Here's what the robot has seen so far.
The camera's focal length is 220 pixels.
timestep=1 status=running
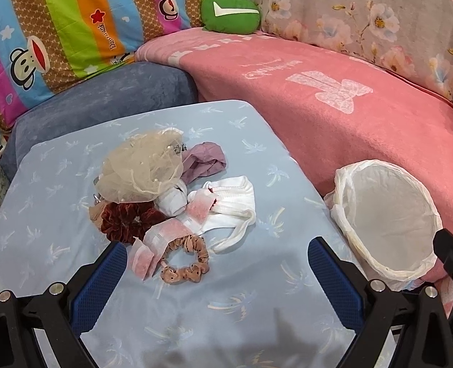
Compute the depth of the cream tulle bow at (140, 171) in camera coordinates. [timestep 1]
Close to 262 millimetres.

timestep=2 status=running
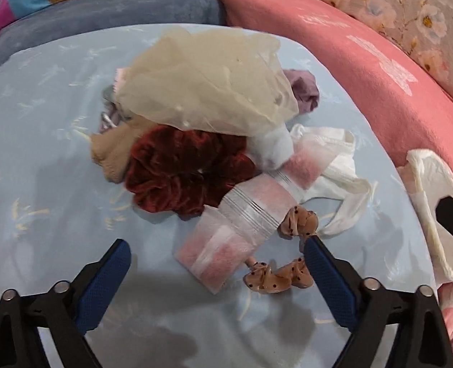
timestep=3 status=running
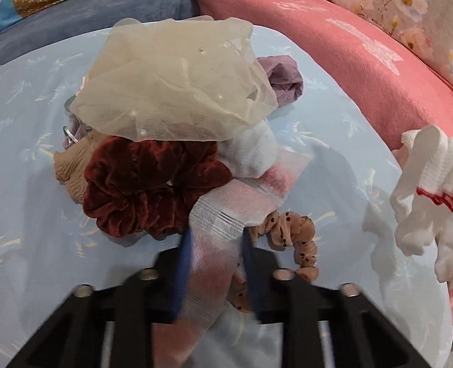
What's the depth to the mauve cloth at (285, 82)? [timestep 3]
That's 175 millimetres.

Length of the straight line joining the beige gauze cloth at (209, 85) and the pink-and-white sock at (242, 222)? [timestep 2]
Looks like 84 millimetres.

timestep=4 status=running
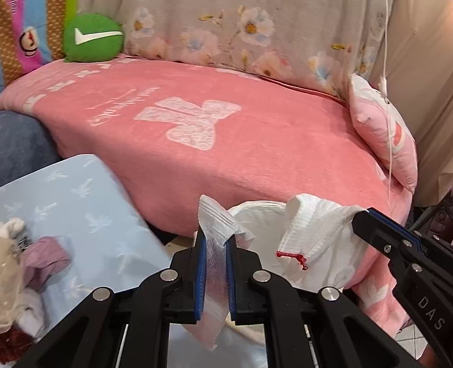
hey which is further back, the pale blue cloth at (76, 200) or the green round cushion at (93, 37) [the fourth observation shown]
The green round cushion is more distant.

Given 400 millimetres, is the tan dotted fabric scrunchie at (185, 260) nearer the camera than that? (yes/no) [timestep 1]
Yes

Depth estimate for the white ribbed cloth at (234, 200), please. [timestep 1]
315 millimetres, roughly.

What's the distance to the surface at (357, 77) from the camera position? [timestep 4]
Roughly 710 millimetres from the viewpoint.

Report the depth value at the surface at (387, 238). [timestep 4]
Depth: 109 millimetres.

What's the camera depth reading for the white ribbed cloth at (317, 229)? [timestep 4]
Its depth is about 169 millimetres.

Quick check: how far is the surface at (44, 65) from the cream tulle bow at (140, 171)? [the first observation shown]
The distance is about 849 millimetres.

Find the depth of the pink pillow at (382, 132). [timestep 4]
Maybe 532 millimetres.

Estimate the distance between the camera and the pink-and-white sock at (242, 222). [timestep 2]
139 millimetres.

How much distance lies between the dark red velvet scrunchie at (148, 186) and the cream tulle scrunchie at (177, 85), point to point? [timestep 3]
roughly 52 millimetres

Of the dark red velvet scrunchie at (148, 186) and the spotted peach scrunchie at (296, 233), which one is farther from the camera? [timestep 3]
I think the spotted peach scrunchie.

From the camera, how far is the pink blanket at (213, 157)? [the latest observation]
Estimated at 433 millimetres.

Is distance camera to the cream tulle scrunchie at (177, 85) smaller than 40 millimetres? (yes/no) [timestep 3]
No

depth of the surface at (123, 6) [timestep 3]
Estimated at 398 millimetres.

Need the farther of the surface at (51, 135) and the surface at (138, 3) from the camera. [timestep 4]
It would be the surface at (138, 3).

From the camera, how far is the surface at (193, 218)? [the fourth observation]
Estimated at 488 millimetres.

